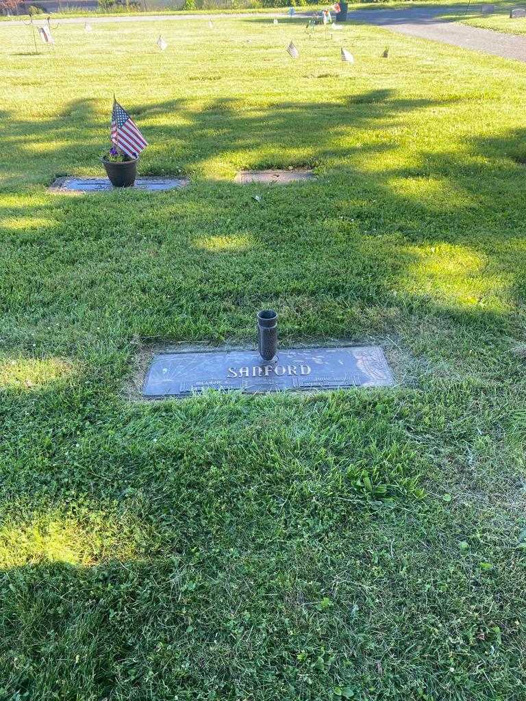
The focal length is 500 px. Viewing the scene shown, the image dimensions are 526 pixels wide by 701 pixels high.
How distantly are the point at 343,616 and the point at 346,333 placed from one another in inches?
80.3

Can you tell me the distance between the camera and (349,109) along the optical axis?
923cm

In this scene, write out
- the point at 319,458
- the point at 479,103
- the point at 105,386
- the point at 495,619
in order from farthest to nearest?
1. the point at 479,103
2. the point at 105,386
3. the point at 319,458
4. the point at 495,619

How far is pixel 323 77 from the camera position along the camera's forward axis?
12.3 metres

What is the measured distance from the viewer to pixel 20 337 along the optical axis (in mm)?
3660

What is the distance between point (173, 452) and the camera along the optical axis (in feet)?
9.09

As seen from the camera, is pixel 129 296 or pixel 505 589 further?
pixel 129 296

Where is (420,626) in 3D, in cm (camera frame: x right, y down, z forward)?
(63, 111, 203)

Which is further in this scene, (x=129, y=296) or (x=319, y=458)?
(x=129, y=296)

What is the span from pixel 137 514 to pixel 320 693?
44.3 inches

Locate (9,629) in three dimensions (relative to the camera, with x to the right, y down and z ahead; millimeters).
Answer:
(-1029, 1131, 2047)

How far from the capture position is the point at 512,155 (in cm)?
666

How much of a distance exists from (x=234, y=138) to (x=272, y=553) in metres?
6.98

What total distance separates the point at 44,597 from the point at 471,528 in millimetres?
1938

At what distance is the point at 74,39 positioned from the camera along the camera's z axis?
20500 mm

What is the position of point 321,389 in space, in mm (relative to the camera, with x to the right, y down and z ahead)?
(372, 246, 3211)

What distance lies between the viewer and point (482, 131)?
299 inches

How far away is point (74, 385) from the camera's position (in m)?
3.22

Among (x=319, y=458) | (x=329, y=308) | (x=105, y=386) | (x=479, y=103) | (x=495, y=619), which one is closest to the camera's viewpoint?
(x=495, y=619)

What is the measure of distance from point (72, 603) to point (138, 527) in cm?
41

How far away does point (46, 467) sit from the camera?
270 centimetres

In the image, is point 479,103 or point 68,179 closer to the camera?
point 68,179

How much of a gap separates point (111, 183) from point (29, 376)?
3831mm
